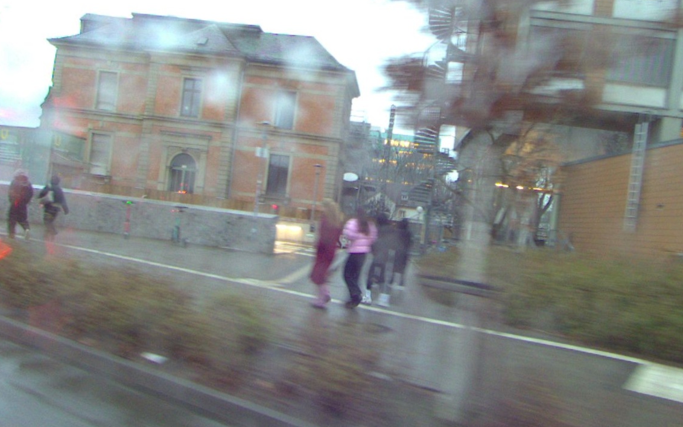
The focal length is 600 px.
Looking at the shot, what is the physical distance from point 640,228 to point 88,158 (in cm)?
3417

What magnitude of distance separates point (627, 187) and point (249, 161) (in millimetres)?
24406

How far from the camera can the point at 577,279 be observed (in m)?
10.5

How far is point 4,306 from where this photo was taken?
7.18 meters

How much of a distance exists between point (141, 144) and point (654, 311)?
3655 centimetres

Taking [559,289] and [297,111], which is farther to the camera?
[297,111]

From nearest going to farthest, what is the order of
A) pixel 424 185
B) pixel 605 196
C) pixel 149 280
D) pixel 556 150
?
pixel 149 280, pixel 556 150, pixel 605 196, pixel 424 185

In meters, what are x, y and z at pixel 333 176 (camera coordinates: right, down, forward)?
(-0.52, -2.35, 39.01)

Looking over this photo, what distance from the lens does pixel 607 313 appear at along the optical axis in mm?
9229

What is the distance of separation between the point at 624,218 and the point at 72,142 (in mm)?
27539

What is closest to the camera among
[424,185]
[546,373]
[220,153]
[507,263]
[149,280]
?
[546,373]

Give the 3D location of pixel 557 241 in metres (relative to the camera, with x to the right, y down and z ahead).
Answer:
(9.20, 1.13, 25.34)

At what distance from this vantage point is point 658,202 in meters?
19.7

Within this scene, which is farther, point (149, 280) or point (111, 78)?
point (111, 78)

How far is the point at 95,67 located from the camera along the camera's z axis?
40.6 m

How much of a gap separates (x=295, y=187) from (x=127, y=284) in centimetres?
3243

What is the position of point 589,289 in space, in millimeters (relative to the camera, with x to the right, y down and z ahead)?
(4191, 1243, 10023)

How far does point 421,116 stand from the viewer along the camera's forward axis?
4785 mm

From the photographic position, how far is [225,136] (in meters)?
38.9

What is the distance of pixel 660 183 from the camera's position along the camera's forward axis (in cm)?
1974

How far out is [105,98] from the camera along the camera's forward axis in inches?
1604

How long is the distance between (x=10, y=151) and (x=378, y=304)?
91.3ft

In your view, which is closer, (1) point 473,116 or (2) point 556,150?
(1) point 473,116
